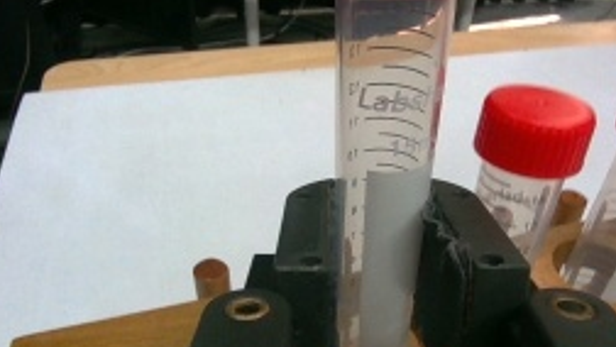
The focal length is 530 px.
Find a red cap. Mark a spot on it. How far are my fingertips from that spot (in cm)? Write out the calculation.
Where the fingertips would meet: pixel (373, 244), depth ≈ 11.4 cm
Red cap: pixel (534, 130), depth ≈ 9.6 cm
Ahead = object depth - fingertip depth = 9.6 - 11.4 = -1.8 cm
Right of the fingertips ≈ 2.8 cm
Down from the fingertips ≈ -2.2 cm
Total distance = √(ahead² + right² + down²) = √((-1.8)² + 2.8² + (-2.2)²) = 4.0 cm
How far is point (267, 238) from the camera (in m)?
0.263
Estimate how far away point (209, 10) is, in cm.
210.3
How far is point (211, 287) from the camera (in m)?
0.145
